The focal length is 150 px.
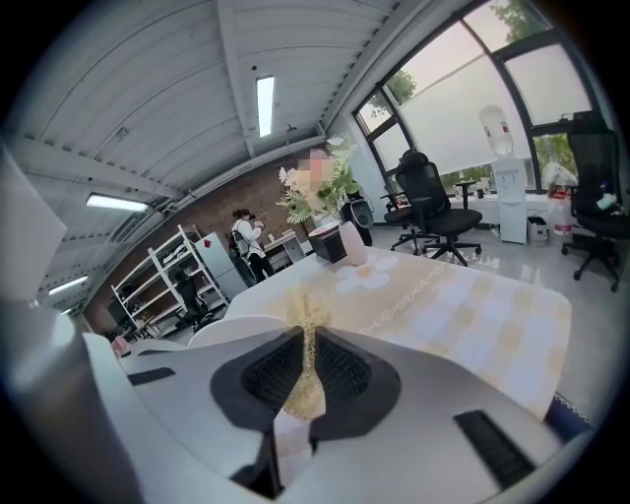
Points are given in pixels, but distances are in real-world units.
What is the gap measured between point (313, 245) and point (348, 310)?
0.41 m

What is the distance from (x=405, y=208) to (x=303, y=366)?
2246 millimetres

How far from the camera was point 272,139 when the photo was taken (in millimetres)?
2661

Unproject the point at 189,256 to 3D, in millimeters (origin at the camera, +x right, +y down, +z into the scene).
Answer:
(-2523, 48, 2569)

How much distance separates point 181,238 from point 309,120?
11.978 ft

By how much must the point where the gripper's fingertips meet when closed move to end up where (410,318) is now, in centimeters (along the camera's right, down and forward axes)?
(15.7, 4.4, 8.2)

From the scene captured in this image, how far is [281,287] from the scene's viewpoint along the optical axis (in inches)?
20.61

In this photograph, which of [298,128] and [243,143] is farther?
[298,128]

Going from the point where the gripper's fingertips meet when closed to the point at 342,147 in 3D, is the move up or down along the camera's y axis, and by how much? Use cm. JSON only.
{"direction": "up", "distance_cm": 26.3}

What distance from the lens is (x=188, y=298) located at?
1890 millimetres

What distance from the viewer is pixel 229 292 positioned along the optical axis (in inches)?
109.80

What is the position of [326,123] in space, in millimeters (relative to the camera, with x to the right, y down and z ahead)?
(336, -2911, 2663)

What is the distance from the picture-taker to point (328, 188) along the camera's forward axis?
0.30 m

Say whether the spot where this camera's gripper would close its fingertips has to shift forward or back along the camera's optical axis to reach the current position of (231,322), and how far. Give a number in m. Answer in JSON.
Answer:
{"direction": "forward", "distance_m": 0.038}

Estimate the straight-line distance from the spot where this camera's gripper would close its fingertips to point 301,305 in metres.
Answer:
0.01

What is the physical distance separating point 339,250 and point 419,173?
5.033 feet

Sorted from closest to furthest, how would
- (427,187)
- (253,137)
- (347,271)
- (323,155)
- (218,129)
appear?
(323,155) → (347,271) → (427,187) → (218,129) → (253,137)

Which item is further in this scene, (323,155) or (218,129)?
(218,129)

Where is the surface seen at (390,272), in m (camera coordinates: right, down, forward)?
(0.182, 0.042, 0.317)

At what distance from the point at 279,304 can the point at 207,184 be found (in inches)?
133.86

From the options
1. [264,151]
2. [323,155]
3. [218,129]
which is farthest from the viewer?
[264,151]

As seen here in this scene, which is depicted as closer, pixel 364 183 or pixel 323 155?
pixel 323 155

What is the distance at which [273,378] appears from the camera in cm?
6.6

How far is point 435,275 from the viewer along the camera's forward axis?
0.23 metres

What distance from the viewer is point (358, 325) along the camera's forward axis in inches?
8.99

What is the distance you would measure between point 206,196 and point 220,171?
0.66 m

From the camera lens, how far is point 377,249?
452 millimetres
